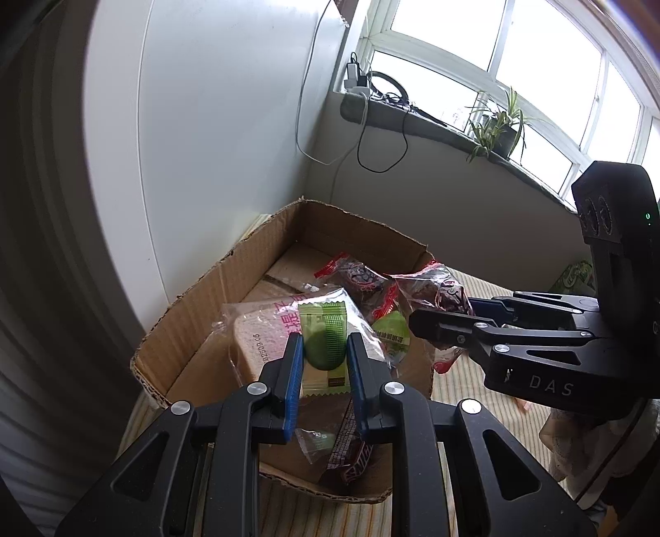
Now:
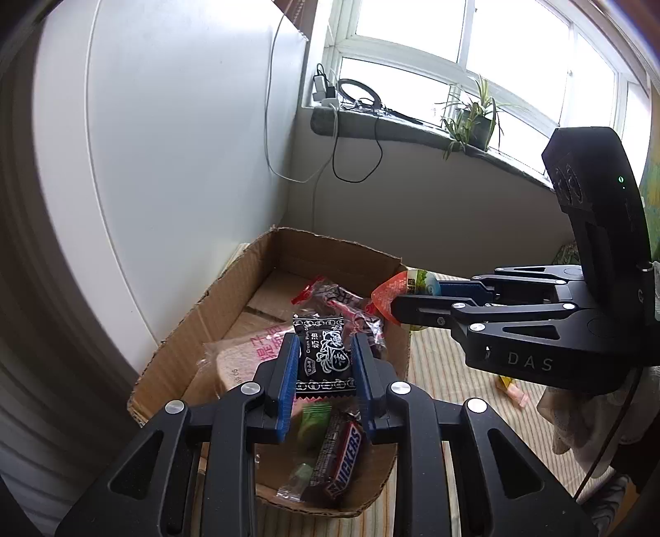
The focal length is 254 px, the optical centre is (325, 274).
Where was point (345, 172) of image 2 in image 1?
[368, 161]
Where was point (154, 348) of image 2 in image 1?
[165, 302]
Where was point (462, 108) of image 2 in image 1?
[490, 115]
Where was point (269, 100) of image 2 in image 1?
[306, 79]
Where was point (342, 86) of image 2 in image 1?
[372, 78]
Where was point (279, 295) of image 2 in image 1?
[301, 268]
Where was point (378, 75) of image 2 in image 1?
[408, 72]
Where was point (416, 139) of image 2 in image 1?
[442, 138]
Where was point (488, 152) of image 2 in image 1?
[509, 161]
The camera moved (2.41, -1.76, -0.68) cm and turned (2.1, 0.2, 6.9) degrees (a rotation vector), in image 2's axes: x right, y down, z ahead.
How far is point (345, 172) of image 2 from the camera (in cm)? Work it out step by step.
In image 1: (368, 161)
Lens distortion: too large to triangulate
Depth ≈ 66.0 cm
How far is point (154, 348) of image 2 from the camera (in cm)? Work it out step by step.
In image 1: (165, 302)
Lens distortion: too large to triangulate
Depth ≈ 17.2 cm
